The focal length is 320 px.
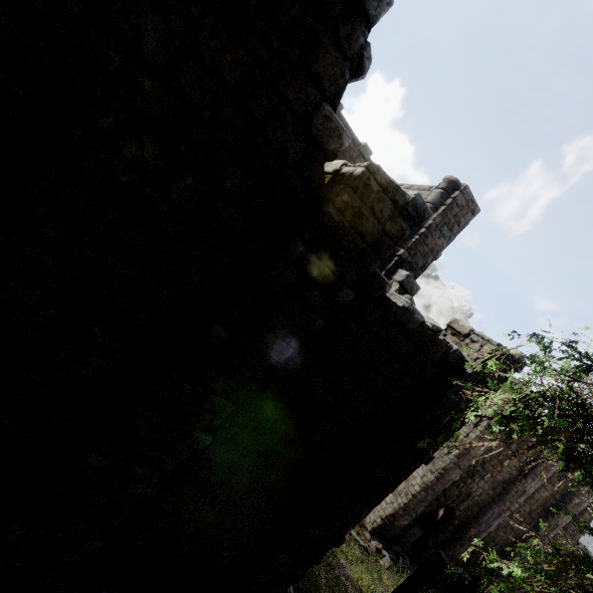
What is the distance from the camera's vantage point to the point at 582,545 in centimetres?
2202

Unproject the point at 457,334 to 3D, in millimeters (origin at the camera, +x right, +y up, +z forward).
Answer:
(3866, -920, 7531)

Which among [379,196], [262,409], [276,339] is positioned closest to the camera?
[379,196]

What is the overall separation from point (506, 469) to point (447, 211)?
17325mm

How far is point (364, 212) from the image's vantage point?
4626mm

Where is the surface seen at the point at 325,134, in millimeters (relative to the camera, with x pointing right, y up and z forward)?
(404, 2213, 4399)

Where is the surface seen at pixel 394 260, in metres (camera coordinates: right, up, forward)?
(3.39, 1.25, 10.92)

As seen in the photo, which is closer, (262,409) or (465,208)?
(262,409)

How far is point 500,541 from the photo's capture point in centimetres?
1991

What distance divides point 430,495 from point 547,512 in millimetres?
9278

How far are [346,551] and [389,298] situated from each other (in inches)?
583

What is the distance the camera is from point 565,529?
20620 millimetres

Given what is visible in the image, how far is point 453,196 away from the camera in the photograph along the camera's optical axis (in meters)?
10.7

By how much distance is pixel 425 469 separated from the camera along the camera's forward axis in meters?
18.3

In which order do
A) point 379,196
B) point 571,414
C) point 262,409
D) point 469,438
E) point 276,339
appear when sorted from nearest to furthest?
point 571,414 → point 379,196 → point 276,339 → point 262,409 → point 469,438

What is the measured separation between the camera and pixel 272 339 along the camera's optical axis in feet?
16.3

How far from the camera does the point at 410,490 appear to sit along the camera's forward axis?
1808 cm

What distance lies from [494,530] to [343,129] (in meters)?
25.9

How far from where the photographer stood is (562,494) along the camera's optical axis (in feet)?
65.1

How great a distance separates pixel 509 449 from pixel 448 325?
16247mm

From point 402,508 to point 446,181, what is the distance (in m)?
17.6

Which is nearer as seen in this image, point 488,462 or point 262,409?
point 262,409

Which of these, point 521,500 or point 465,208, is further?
point 521,500
